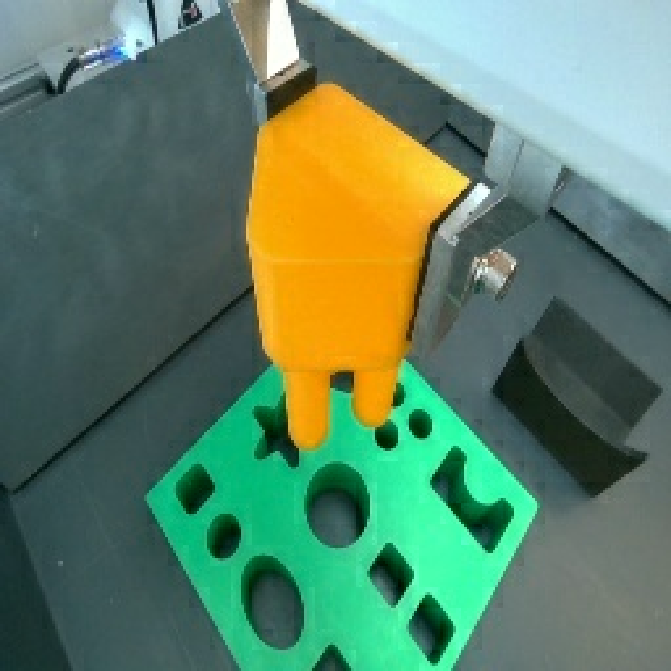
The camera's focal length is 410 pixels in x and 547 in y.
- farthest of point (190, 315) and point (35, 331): Point (190, 315).
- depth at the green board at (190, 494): 36.1 cm.
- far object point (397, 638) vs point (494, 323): Point (494, 323).
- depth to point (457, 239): 10.4 cm.
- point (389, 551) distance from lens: 33.7 cm.
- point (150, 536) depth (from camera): 36.9 cm.
